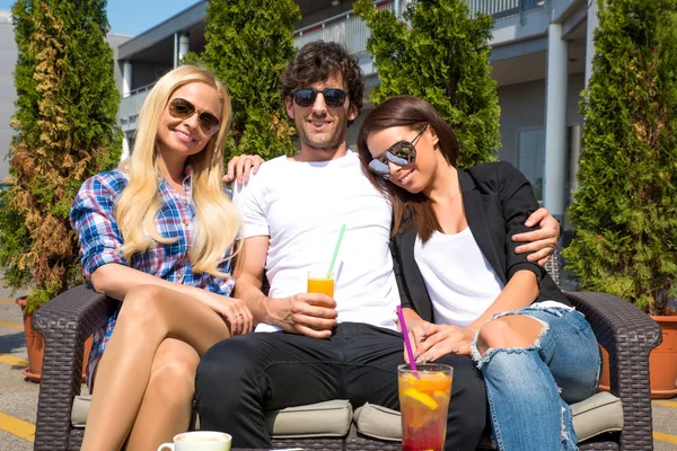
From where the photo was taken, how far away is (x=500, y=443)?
2293mm

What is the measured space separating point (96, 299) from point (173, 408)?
666 mm

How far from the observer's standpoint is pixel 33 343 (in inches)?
215

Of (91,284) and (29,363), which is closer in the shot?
(91,284)

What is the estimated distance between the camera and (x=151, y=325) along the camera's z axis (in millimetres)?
2496

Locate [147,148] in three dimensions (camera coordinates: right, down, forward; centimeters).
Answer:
(-84, -34, 318)

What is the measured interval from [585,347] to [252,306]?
1.34m

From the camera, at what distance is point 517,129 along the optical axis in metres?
13.4

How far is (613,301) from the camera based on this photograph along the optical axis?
300 cm

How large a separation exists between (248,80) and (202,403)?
14.1 ft

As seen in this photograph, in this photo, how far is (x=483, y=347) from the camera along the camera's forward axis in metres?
2.55

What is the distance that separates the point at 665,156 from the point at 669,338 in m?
1.35

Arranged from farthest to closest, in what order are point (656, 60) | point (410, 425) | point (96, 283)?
point (656, 60), point (96, 283), point (410, 425)

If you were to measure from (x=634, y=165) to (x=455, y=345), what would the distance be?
3.41m

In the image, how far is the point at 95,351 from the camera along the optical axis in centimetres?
292

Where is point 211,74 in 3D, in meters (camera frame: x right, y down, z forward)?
(-0.59, -0.70, 3.35)

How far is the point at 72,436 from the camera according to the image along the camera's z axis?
2580mm

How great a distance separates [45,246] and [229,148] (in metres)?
1.68

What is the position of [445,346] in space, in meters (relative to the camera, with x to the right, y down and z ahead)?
(0.39, 0.44, 2.65)

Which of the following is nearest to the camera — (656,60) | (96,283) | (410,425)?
(410,425)

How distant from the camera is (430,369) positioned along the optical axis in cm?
211

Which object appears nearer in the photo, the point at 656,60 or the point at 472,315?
the point at 472,315

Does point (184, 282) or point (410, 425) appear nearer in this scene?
point (410, 425)
